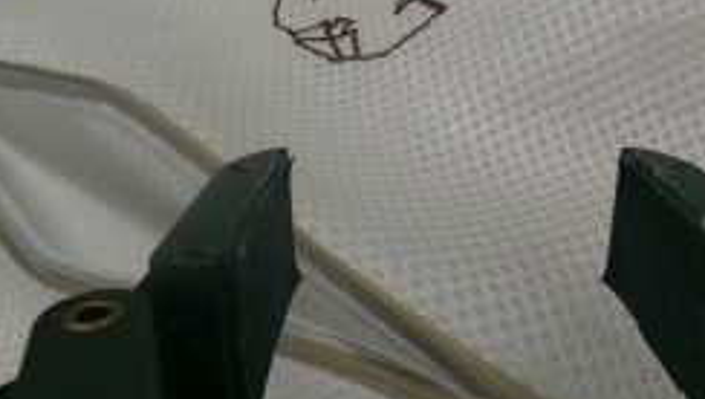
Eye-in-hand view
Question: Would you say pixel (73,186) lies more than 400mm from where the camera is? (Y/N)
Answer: N

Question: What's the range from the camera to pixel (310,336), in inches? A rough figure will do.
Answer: It's roughly 6in from the lens.

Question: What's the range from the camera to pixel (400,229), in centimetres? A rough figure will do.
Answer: Looks like 15cm.

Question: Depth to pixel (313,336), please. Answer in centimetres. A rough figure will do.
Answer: I'd estimate 15cm.

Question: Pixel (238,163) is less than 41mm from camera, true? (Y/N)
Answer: N

